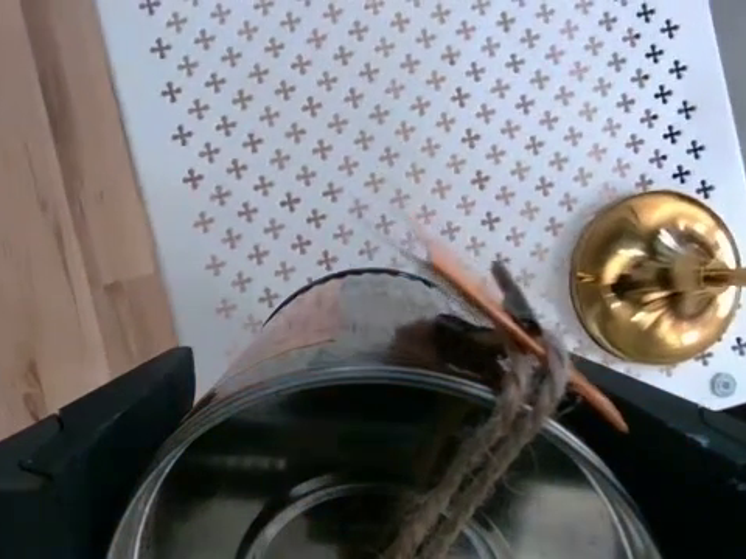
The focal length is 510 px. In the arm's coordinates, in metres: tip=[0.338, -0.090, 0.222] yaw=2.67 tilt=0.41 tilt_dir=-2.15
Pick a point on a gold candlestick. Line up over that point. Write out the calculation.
Gold candlestick: pixel (655, 295)
Spot straight below the gripper: (370, 366)
Offset right in the picture ≈ 0.114 m
Offset up in the picture ≈ 0.017 m
Picture right, in the arm's axes = (cos(yaw), sin(yaw)) = (cos(2.67), sin(2.67)) = (-0.891, 0.454)
Picture up, in the arm's axes = (-sin(yaw), cos(yaw)) = (-0.454, -0.891)
Move = offset right * picture right + offset up * picture up = 0.114 * (-0.891, 0.454) + 0.017 * (-0.454, -0.891) = (-0.109, 0.037) m
Goal = tip + move = (0.338, -0.090) + (-0.109, 0.037) = (0.229, -0.053) m
Distance to move = sqrt((-0.109)^2 + 0.037^2) = 0.115 m
Lined up to begin with (within 0.02 m)? 0.115 >= 0.02, so no
